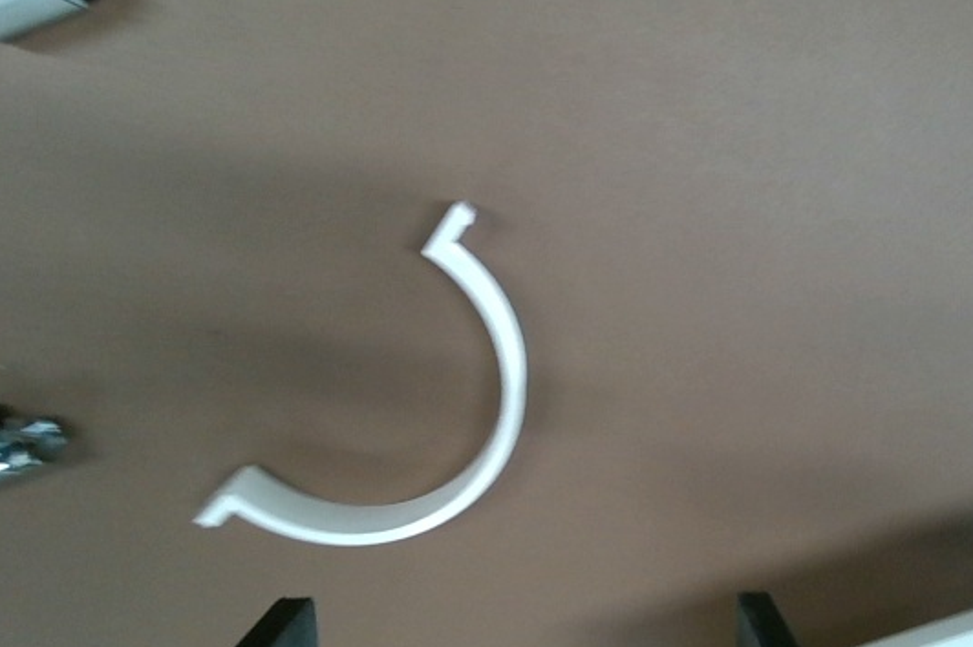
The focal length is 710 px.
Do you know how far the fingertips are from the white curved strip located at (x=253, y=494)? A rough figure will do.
about 23 centimeters
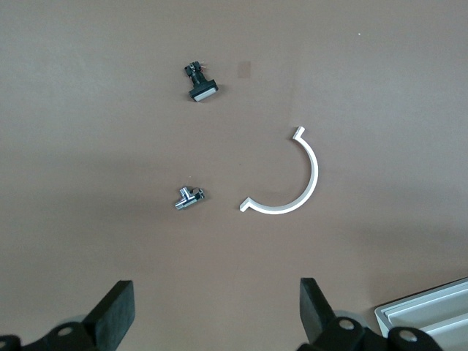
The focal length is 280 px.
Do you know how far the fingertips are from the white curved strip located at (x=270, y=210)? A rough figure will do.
about 40 centimeters
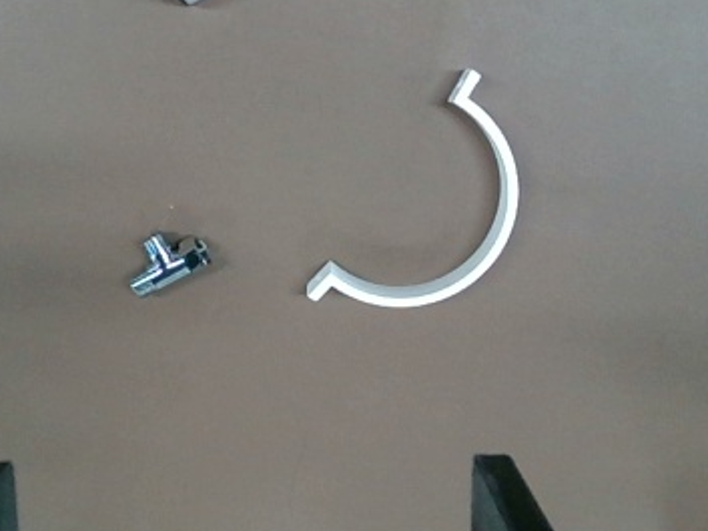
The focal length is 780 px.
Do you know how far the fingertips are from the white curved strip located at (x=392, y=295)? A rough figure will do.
about 40 centimeters
